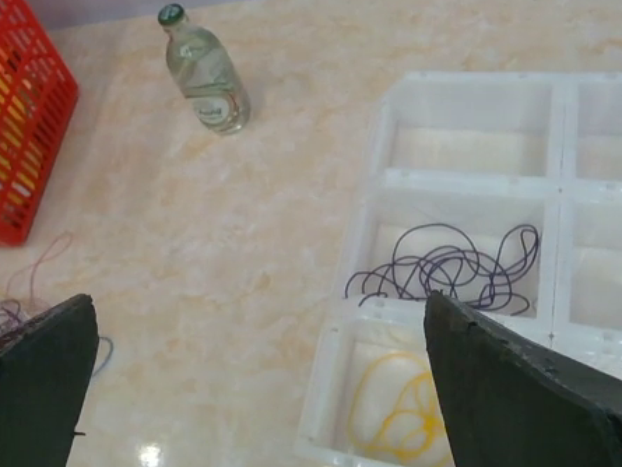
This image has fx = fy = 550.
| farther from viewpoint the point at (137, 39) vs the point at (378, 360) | point at (137, 39) |
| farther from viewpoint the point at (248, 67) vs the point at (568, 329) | point at (248, 67) |
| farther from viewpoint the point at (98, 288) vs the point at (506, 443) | point at (98, 288) |
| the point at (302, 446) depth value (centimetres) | 44 |
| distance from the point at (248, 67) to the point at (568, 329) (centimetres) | 49 |
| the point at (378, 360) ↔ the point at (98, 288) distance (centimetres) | 32 |
